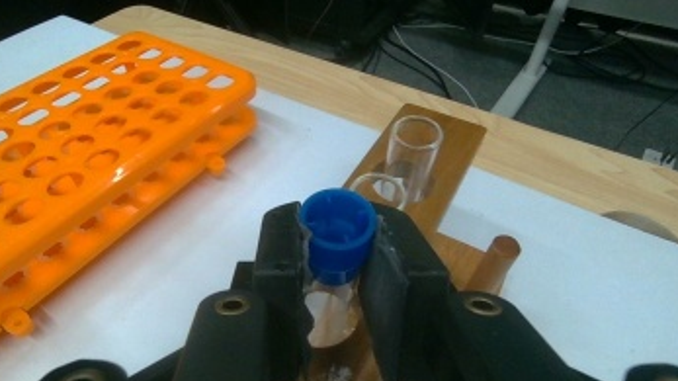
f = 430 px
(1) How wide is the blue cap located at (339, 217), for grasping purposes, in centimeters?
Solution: Around 1.2 centimeters.
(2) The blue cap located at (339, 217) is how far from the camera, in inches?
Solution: Around 3.4 inches.
